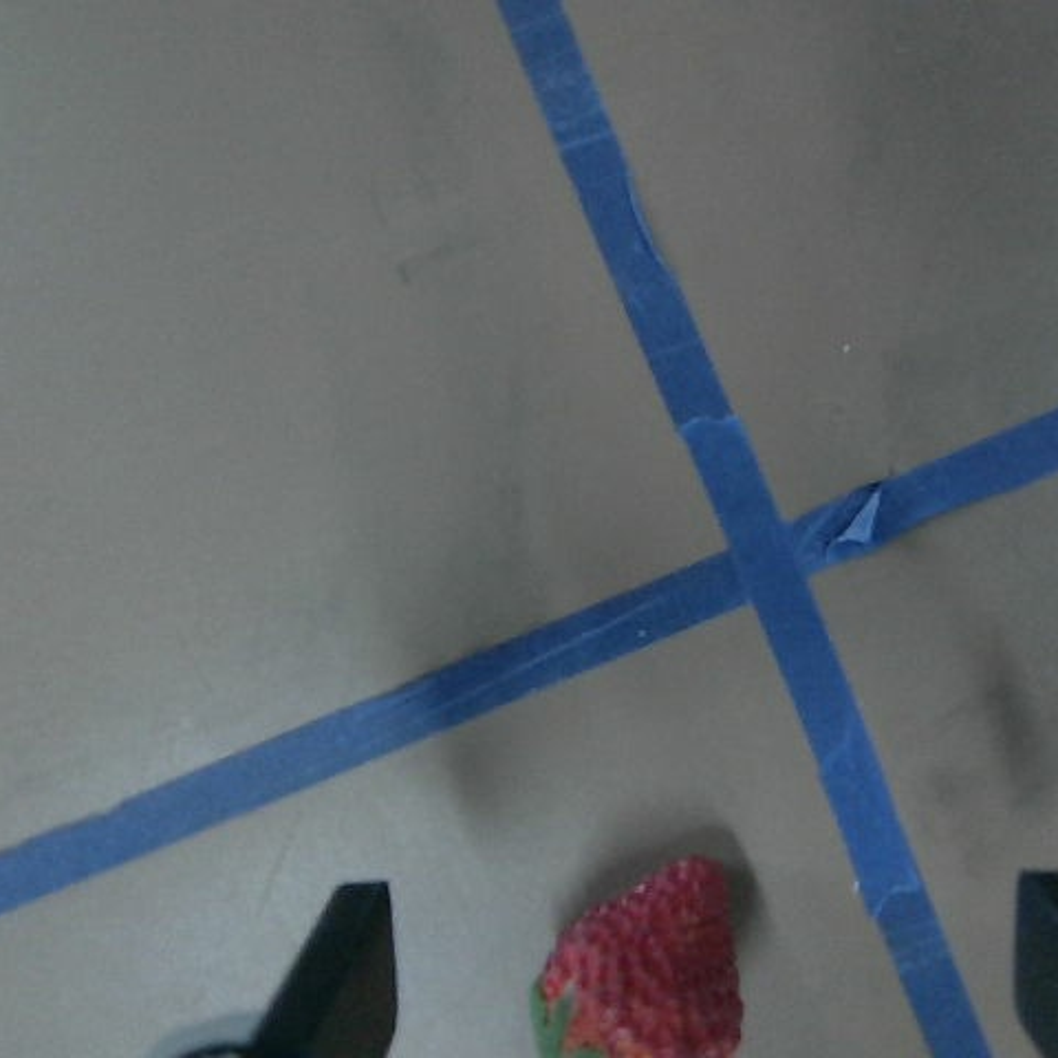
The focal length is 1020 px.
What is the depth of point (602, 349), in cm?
17.1
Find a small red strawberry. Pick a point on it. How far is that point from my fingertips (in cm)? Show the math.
Where the fingertips would meet: at (698, 900), depth ~ 16.0 cm
Small red strawberry: at (640, 981), depth ~ 15.1 cm
Forward = object depth - fingertip depth = 15.1 - 16.0 = -0.9 cm
Right of the fingertips ~ -0.9 cm
Down from the fingertips ~ 0.9 cm
Distance = sqrt(forward**2 + right**2 + down**2) = sqrt((-0.9)**2 + (-0.9)**2 + 0.9**2) = 1.6 cm
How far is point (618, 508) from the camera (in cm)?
17.2
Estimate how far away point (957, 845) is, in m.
0.176
